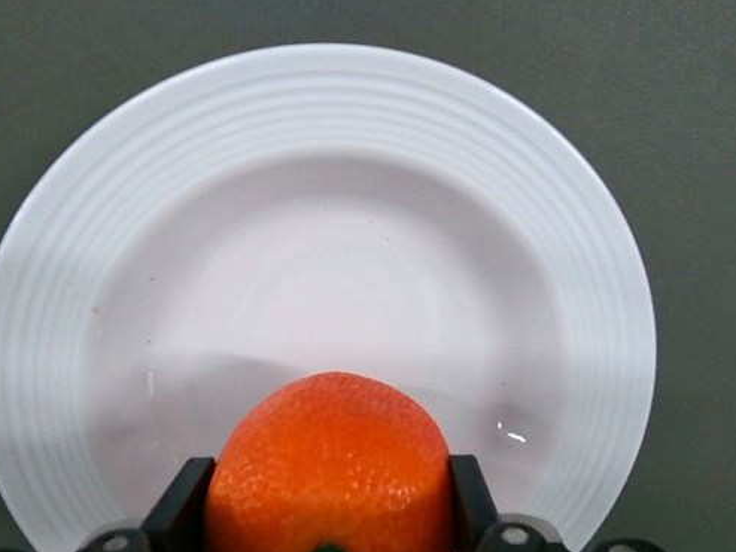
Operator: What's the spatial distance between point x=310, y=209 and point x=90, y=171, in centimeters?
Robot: Approximately 6.8 centimeters
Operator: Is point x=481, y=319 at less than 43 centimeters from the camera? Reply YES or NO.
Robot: YES
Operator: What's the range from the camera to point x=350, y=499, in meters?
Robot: Approximately 0.125 meters
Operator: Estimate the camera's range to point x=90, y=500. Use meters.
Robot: Approximately 0.187 meters
